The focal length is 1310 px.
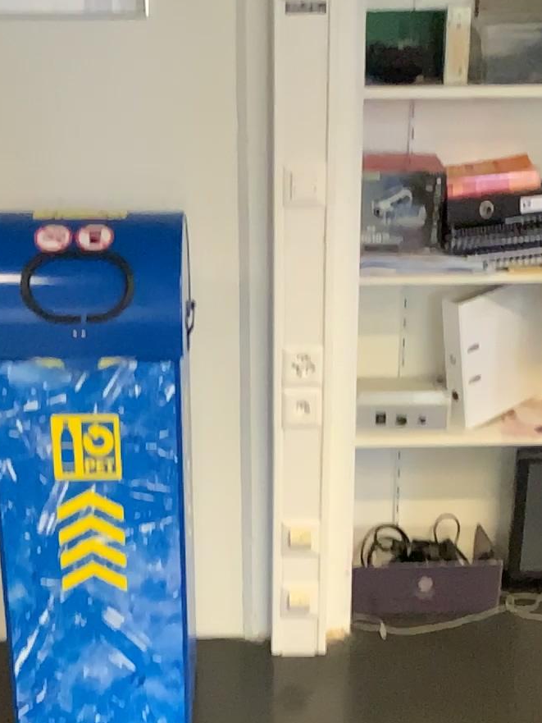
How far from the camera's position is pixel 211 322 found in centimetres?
292

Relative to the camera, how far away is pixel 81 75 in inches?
108

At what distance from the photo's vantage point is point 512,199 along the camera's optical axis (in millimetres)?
3001

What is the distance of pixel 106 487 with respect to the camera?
2.48 metres

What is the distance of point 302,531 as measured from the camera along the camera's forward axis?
2965mm

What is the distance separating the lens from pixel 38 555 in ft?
8.29

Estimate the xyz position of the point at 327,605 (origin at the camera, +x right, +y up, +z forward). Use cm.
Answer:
(13, -57, 304)

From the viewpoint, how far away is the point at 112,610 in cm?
255

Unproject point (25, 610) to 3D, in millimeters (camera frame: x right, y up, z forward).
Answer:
(-487, -496, 2569)

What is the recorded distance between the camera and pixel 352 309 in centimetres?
327

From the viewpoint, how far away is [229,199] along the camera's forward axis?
283 cm

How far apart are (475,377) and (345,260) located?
0.54 m

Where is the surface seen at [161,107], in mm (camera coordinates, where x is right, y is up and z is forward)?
(-226, 521, 2774)
